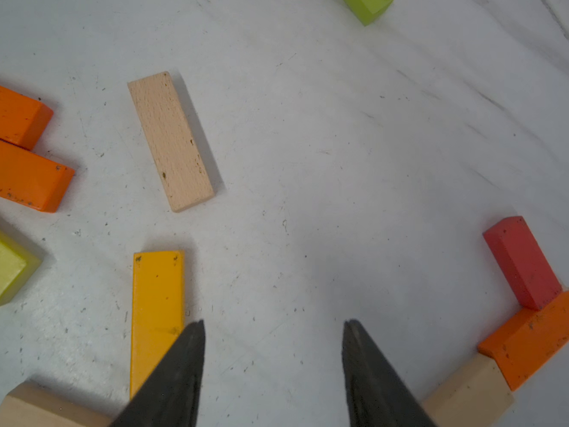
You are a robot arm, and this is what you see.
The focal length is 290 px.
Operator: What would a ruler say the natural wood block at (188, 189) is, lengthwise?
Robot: End to end, the natural wood block at (188, 189) spans about 3.5 inches.
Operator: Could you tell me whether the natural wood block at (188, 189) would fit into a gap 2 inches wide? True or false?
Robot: True.
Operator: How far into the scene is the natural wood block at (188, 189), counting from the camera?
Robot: The natural wood block at (188, 189) sits 7.5 inches from the camera.
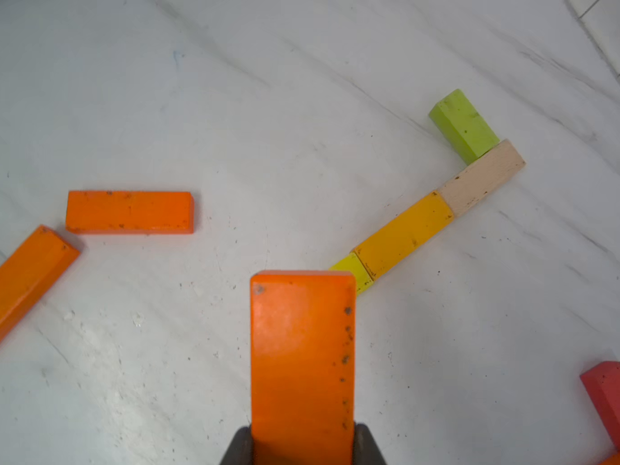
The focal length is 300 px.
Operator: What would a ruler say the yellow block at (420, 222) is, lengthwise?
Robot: End to end, the yellow block at (420, 222) spans about 3.5 inches.
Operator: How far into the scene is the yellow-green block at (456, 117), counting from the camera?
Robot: The yellow-green block at (456, 117) sits 10.7 inches from the camera.
